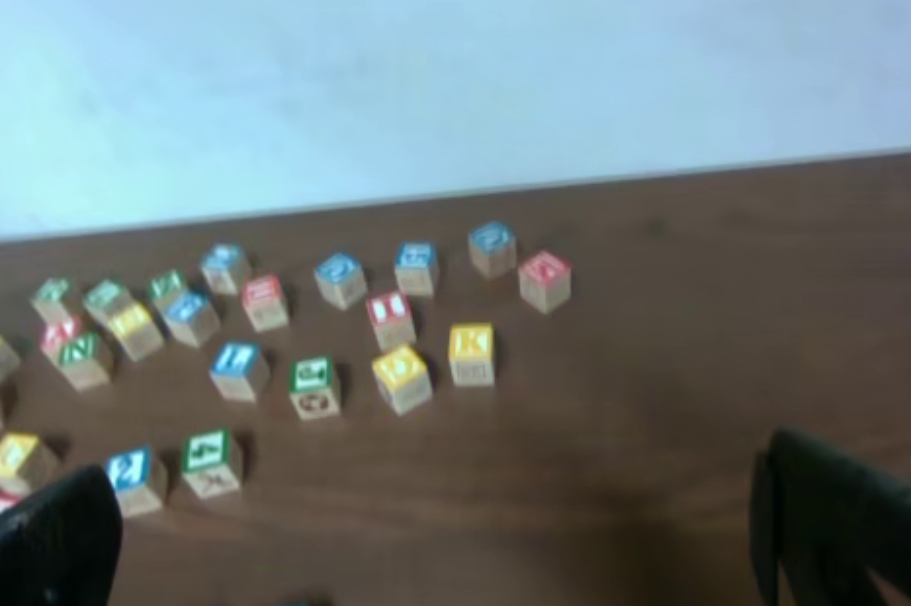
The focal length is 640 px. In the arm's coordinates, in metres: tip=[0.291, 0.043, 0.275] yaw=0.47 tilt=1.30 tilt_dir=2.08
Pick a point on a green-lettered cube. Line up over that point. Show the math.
Green-lettered cube: at (311, 376)
Where the gripper would land: below the picture
Gap right in the picture ≈ -0.117 m
Gap up in the picture ≈ 0.249 m
Picture right, in the arm's axes = (cos(yaw), sin(yaw)) = (cos(0.47), sin(0.47)) = (0.892, 0.453)
Picture up, in the arm's axes = (-sin(yaw), cos(yaw)) = (-0.453, 0.892)
Move = gap right · picture right + gap up · picture up = -0.117 · (0.892, 0.453) + 0.249 · (-0.453, 0.892) = (-0.217, 0.169) m
New position = tip + move = (0.291, 0.043) + (-0.217, 0.169) = (0.074, 0.212) m
Length of the move = √((-0.217)² + 0.169²) = 0.275 m
Lined up before moving (within 0.02 m)? 0.275 ≥ 0.02, so no
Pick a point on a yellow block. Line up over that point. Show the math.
Yellow block: at (397, 366)
Where the gripper would land: below the picture
Gap right in the picture ≈ -0.055 m
Gap up in the picture ≈ 0.249 m
Picture right, in the arm's axes = (cos(yaw), sin(yaw)) = (cos(0.47), sin(0.47)) = (0.892, 0.453)
Picture up, in the arm's axes = (-sin(yaw), cos(yaw)) = (-0.453, 0.892)
Move = gap right · picture right + gap up · picture up = -0.055 · (0.892, 0.453) + 0.249 · (-0.453, 0.892) = (-0.162, 0.197) m
New position = tip + move = (0.291, 0.043) + (-0.162, 0.197) = (0.129, 0.240) m
Length of the move = √((-0.162)² + 0.197²) = 0.255 m
Lined up before moving (within 0.02 m)? 0.255 ≥ 0.02, so no
